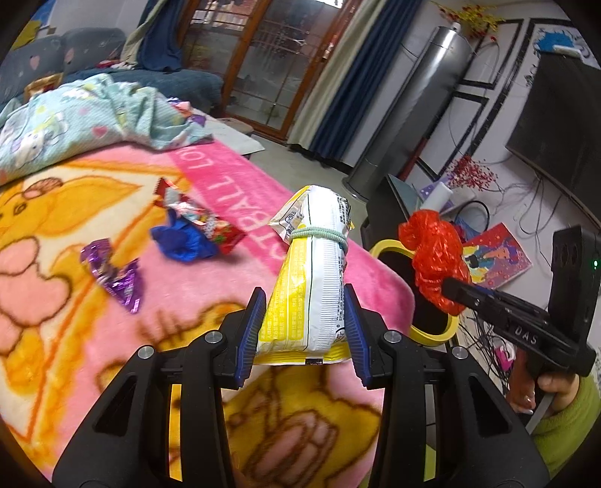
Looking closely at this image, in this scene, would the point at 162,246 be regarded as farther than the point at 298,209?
Yes

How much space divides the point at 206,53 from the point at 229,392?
9.195 ft

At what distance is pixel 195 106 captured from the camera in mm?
1550

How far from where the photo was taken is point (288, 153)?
206.7cm

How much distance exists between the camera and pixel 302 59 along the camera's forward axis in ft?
5.84

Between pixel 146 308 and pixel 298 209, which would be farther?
pixel 146 308

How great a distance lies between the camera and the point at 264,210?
0.33 meters

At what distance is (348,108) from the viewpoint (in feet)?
5.66

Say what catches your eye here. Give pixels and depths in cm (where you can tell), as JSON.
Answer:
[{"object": "purple foil wrapper", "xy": [117, 274], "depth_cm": 15.3}, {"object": "pink-and-yellow cartoon fleece blanket", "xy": [94, 233]}, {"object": "crumpled blue-and-red wrapper", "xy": [195, 233], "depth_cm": 21.0}, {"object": "pale green elastic band", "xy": [319, 232]}]

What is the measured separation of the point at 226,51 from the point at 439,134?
2210mm

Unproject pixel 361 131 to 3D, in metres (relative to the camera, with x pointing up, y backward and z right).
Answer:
(1.027, -1.977, 0.580)

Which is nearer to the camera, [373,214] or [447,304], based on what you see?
[447,304]

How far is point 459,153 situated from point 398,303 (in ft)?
4.95

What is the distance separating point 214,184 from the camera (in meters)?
0.33

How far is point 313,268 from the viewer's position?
4.11 inches

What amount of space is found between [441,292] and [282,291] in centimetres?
15.2

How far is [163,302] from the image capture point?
0.569 feet

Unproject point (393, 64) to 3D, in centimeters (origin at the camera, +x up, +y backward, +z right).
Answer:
(158.0, -151.2, 84.1)
